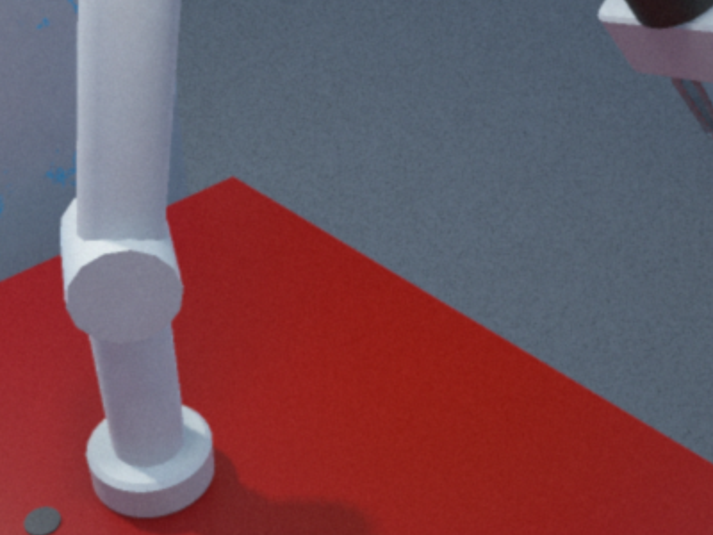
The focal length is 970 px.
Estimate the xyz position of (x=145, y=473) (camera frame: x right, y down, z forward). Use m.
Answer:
(-0.148, 0.144, 0.663)

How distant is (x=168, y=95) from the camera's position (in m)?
0.53

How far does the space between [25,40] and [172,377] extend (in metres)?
0.46

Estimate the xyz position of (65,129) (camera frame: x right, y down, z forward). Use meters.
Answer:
(-0.305, -0.144, 1.008)

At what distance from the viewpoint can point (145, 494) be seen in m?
0.66

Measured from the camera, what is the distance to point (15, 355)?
0.81 meters

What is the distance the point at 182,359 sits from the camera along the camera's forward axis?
2.666ft

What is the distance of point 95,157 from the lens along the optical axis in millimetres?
530

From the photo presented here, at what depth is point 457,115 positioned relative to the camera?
2717 millimetres

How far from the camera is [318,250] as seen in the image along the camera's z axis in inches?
37.25

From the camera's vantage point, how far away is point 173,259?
0.58 m

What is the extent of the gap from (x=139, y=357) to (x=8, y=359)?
0.25 metres

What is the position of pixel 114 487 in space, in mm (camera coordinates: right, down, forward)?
(-168, 153, 657)

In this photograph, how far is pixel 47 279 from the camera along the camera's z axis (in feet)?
2.95
